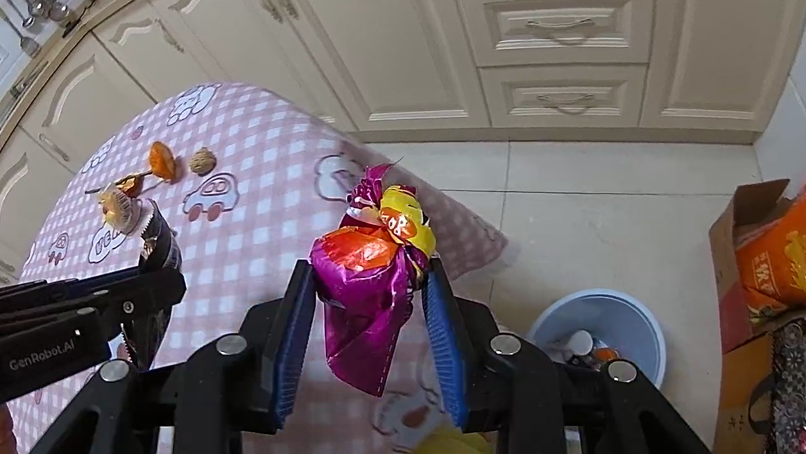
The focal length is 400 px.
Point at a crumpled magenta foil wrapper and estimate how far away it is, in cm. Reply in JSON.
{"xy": [366, 289], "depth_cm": 11.0}
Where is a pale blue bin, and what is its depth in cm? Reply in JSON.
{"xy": [633, 320], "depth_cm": 52.1}
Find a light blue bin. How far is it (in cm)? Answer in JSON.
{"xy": [604, 333], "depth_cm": 63.0}
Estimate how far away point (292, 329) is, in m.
0.085
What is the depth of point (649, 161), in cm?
85.8
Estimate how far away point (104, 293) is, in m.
0.126
